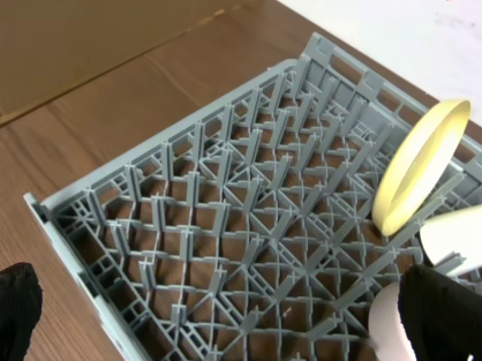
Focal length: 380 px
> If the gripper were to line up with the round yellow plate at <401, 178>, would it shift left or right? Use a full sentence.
In the photo, the round yellow plate at <401, 178> is found to the right of the gripper.
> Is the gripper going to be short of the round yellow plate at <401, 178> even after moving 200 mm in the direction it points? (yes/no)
yes
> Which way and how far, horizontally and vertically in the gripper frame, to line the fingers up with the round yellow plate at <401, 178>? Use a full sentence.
The sideways and vertical offset from the gripper's axis to the round yellow plate at <401, 178> is 193 mm right and 121 mm down.
